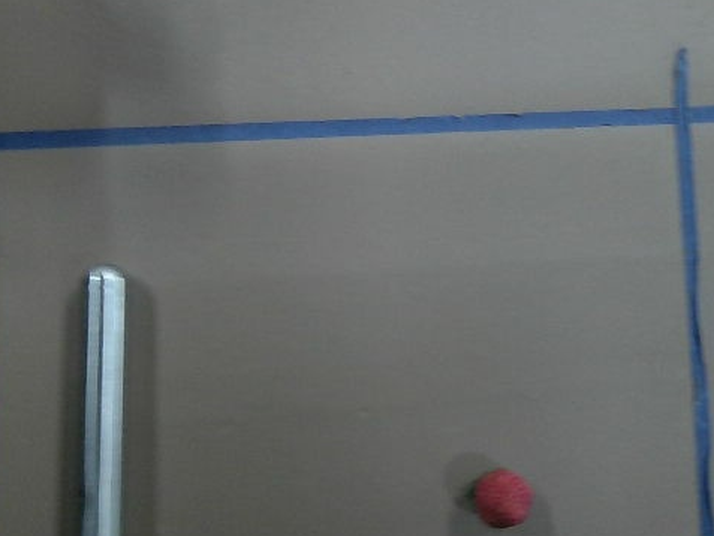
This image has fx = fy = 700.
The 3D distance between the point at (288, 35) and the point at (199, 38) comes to 0.049 m.
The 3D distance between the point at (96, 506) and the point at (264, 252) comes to 0.158 m.
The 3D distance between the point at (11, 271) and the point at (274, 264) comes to 0.140 m.
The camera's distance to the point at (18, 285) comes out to 0.368 m.
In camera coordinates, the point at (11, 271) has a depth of 0.368 m.
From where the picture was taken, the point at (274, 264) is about 0.384 m away.
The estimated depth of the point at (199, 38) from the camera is 0.385 m.
